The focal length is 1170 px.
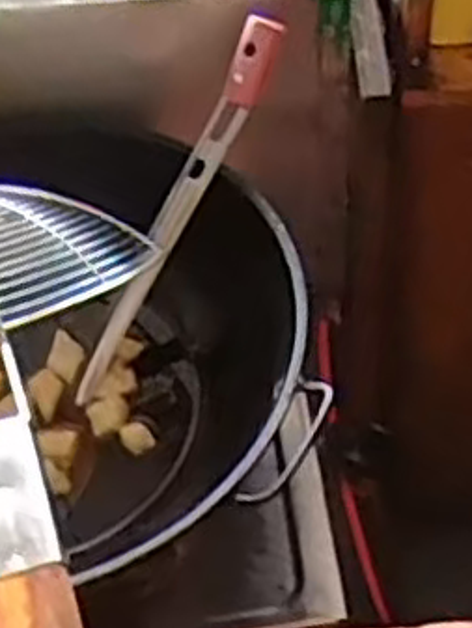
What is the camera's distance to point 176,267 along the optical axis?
2.487ft

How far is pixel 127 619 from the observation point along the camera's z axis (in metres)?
0.710

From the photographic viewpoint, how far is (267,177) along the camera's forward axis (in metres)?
0.928

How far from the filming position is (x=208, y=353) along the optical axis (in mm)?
786

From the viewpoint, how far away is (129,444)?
73.1 cm

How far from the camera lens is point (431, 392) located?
1296 mm

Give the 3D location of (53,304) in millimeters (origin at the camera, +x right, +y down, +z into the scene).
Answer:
(-92, -5, 605)

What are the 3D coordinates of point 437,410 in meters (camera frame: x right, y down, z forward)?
(0.230, 0.111, 1.319)

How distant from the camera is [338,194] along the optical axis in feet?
3.135

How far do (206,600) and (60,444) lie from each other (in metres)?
0.131

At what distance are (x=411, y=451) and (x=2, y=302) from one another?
2.797ft

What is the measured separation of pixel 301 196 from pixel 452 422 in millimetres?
483

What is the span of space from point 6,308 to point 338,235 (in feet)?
1.436

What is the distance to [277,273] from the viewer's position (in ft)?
2.497

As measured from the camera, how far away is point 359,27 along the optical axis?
908mm

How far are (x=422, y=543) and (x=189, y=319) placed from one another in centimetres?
81.3

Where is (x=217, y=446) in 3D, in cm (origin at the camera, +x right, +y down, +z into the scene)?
(-1.2, 9.1, 80.3)

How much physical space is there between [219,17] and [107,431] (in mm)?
275
